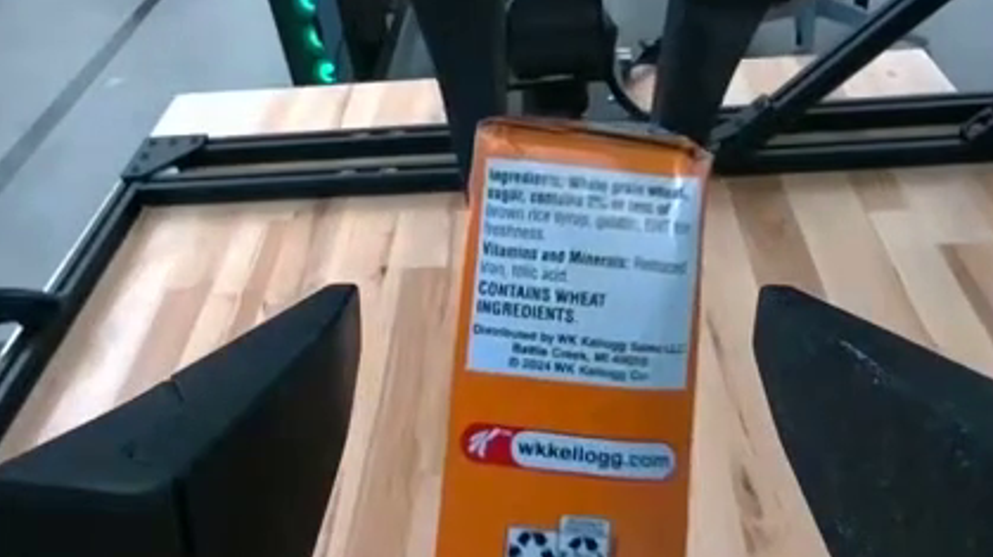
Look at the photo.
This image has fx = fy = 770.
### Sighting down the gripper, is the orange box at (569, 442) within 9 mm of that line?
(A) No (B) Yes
A

